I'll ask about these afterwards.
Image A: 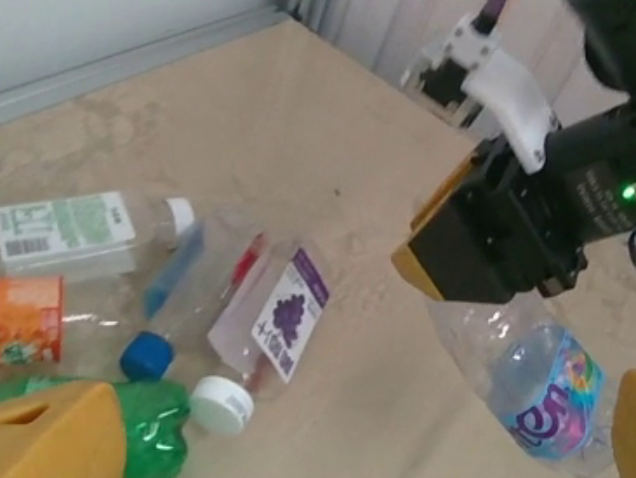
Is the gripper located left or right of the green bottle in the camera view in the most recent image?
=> Right.
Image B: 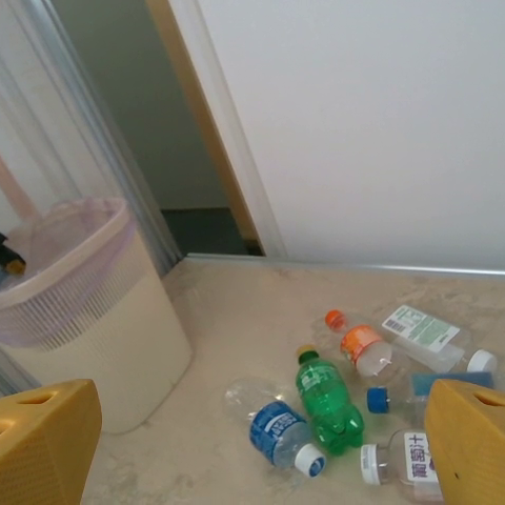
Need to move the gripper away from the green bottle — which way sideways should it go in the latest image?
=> Left.
